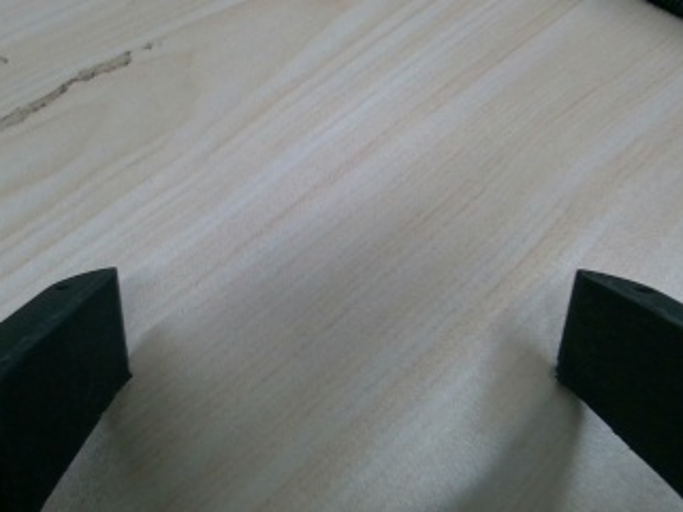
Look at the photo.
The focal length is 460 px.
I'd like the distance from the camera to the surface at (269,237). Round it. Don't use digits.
eleven centimetres
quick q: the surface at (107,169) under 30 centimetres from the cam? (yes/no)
yes
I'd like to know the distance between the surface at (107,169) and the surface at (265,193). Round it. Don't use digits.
four centimetres
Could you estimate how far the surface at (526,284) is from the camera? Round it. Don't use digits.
eleven centimetres
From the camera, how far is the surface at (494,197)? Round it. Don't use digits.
twelve centimetres
